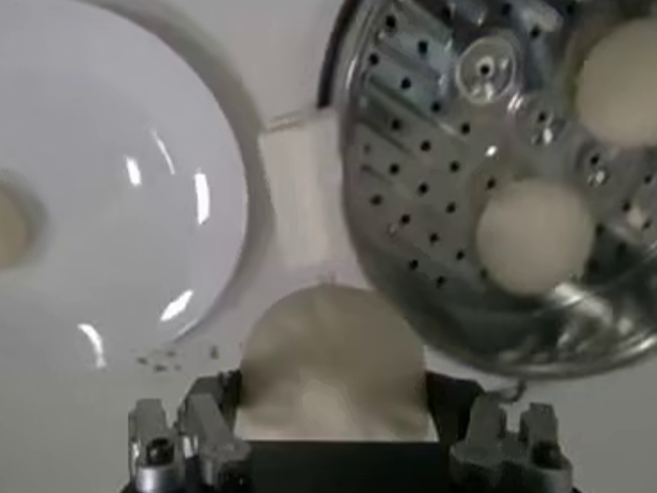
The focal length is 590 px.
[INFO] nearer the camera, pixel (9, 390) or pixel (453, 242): pixel (453, 242)
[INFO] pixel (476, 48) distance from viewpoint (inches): 14.1
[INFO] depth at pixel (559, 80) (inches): 14.7
